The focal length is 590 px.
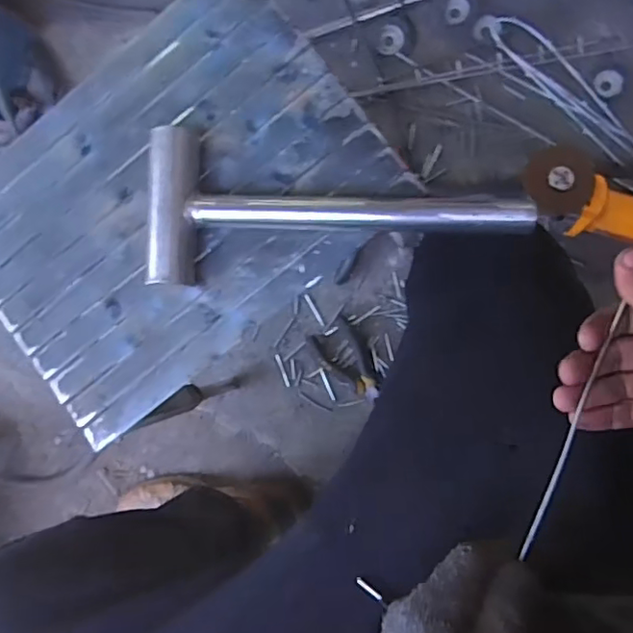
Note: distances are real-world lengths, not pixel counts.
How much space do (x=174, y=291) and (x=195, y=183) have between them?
0.296 feet

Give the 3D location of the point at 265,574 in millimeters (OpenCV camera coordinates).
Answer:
(-37, 188, 417)

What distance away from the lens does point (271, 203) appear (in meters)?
0.47

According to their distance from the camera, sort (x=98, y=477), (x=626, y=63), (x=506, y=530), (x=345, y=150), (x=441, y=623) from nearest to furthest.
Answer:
(x=441, y=623)
(x=506, y=530)
(x=345, y=150)
(x=626, y=63)
(x=98, y=477)

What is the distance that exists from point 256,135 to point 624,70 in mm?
602

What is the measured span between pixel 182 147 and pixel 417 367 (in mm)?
250

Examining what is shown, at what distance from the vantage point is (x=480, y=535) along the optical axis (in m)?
0.40

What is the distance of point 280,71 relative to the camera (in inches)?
19.32

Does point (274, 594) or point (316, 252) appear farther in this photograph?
point (316, 252)

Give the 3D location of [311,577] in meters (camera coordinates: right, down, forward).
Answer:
(-0.004, 0.188, 0.411)

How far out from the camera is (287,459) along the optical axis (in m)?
0.88

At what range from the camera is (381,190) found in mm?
469

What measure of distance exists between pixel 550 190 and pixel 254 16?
42.9cm

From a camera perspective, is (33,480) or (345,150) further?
(33,480)

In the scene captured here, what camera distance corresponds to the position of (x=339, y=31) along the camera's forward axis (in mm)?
864

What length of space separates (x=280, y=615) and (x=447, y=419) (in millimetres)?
187

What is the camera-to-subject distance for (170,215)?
46.5 centimetres

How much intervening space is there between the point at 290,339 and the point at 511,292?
446 millimetres

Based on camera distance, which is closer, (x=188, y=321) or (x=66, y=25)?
(x=188, y=321)

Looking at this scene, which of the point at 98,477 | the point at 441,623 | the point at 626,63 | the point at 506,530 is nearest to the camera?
the point at 441,623

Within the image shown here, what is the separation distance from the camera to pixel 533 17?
32.29 inches

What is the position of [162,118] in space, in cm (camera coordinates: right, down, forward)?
(-12.8, -16.2, 50.4)

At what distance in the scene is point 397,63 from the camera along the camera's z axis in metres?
0.86
